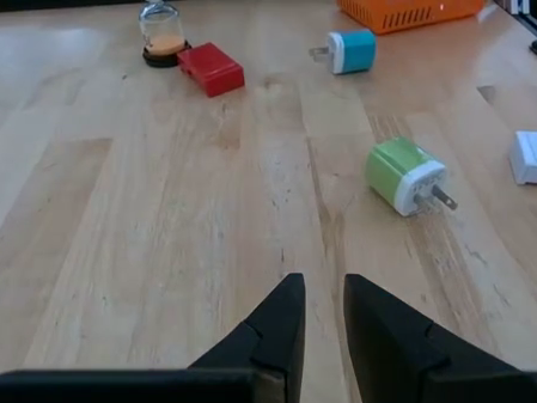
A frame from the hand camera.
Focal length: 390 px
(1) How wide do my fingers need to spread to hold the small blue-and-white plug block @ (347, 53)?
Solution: I'd say 0.031 m.
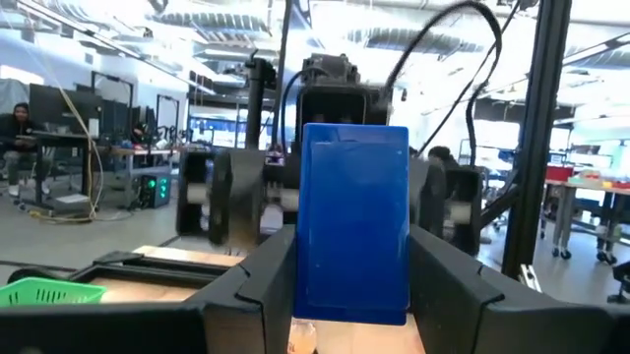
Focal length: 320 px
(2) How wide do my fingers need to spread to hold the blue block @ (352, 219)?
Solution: I'd say 0.033 m.
